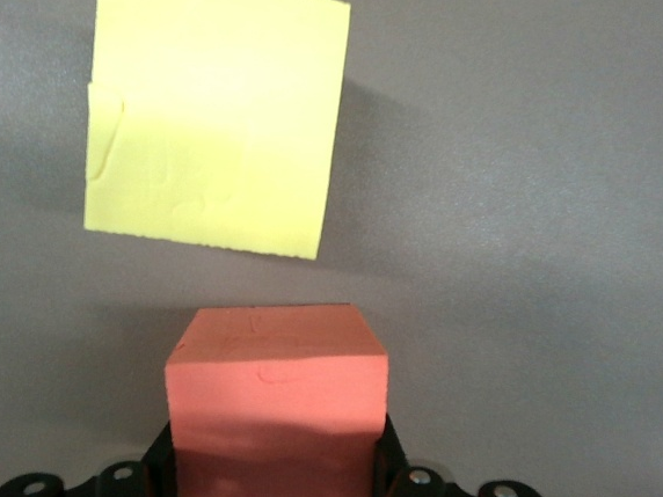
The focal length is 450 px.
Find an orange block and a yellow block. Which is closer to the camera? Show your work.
Orange block: pixel (277, 389), depth ≈ 12.8 cm
Yellow block: pixel (216, 86), depth ≈ 10.6 cm
Compare the depths: 10.6 < 12.8
Closer: yellow block
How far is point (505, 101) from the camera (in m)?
0.172
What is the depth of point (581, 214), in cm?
18.4
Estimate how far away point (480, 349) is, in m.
0.191
